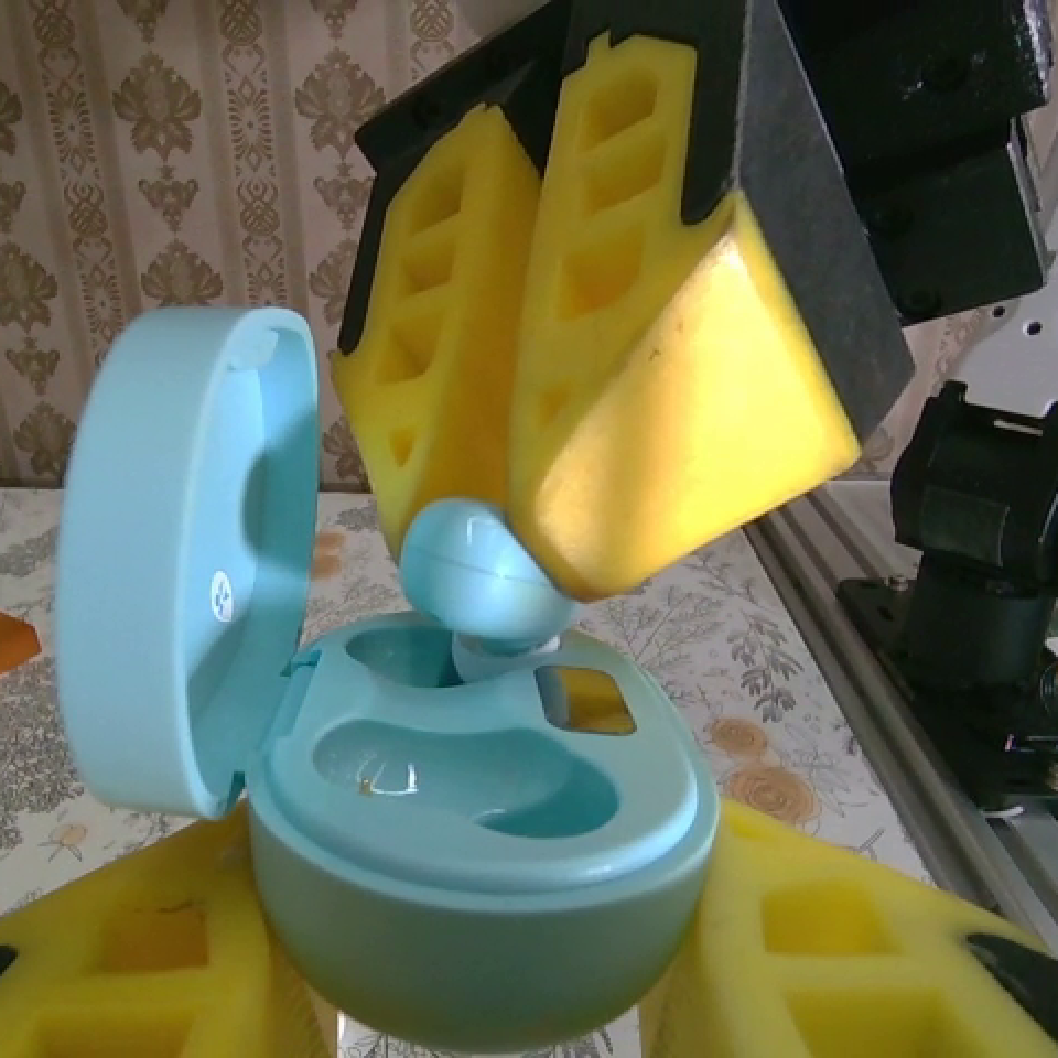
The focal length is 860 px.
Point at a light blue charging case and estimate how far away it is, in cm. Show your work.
Position in the image: (477, 869)
Opposite edges: (80, 435), (632, 1001)
Size in pixels = sqrt((632 - 80)^2 + (1001 - 435)^2) = 791 px
True size ≈ 5.5 cm
Depth = focal length * true size / size in pixels = 860 * 5.5 / 791 = 6.0 cm
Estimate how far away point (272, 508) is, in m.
0.10
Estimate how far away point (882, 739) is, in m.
0.42
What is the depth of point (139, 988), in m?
0.06
